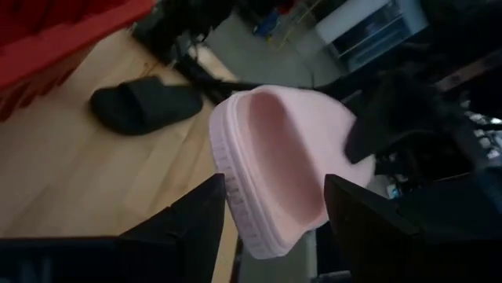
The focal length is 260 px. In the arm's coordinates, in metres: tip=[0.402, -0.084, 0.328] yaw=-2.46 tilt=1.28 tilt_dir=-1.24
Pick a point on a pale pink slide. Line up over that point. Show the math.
Pale pink slide: pixel (279, 126)
Going straight down, the gripper lands at: (248, 201)
Error right in the picture ≈ 0.004 m
Error up in the picture ≈ 0.042 m
Picture right, in the arm's axes = (cos(yaw), sin(yaw)) = (cos(-2.46), sin(-2.46)) = (-0.777, -0.630)
Picture up, in the arm's axes = (-sin(yaw), cos(yaw)) = (0.630, -0.777)
Move = error right · picture right + error up · picture up = 0.004 · (-0.777, -0.630) + 0.042 · (0.630, -0.777) = (0.023, -0.035) m
Target = tip + move = (0.402, -0.084) + (0.023, -0.035) = (0.425, -0.119) m
Length of the move = √(0.023² + (-0.035)²) = 0.042 m
Lined up already (within 0.02 m)? 0.042 ≥ 0.02, so no
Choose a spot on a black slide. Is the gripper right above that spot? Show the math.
Black slide: pixel (136, 107)
Going straight down, the gripper lands at: (248, 201)
Error right in the picture ≈ -0.002 m
Error up in the picture ≈ 0.302 m
Picture right, in the arm's axes = (cos(yaw), sin(yaw)) = (cos(-2.46), sin(-2.46)) = (-0.777, -0.630)
Picture up, in the arm's axes = (-sin(yaw), cos(yaw)) = (0.630, -0.777)
Move = error right · picture right + error up · picture up = -0.002 · (-0.777, -0.630) + 0.302 · (0.630, -0.777) = (0.192, -0.233) m
Target = tip + move = (0.402, -0.084) + (0.192, -0.233) = (0.594, -0.317) m
Length of the move = √(0.192² + (-0.233)²) = 0.302 m
Lined up (within 0.02 m)? 0.302 ≥ 0.02, so no
